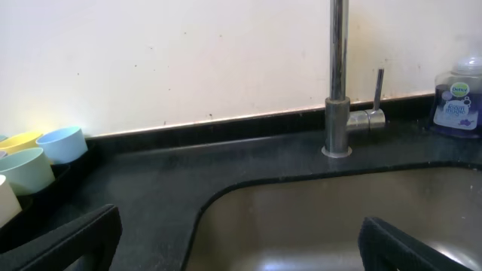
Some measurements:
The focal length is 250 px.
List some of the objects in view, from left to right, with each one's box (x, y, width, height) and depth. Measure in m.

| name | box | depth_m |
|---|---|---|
| pastel cup | [0, 148, 55, 48] | 0.380 |
| pastel cup | [0, 132, 42, 22] | 0.489 |
| black tray | [0, 144, 101, 110] | 0.361 |
| pastel cup | [36, 126, 51, 38] | 0.460 |
| stainless steel sink | [186, 168, 296, 103] | 0.395 |
| chrome faucet | [322, 0, 63, 158] | 0.370 |
| purple soap bottle | [429, 56, 53, 83] | 0.388 |

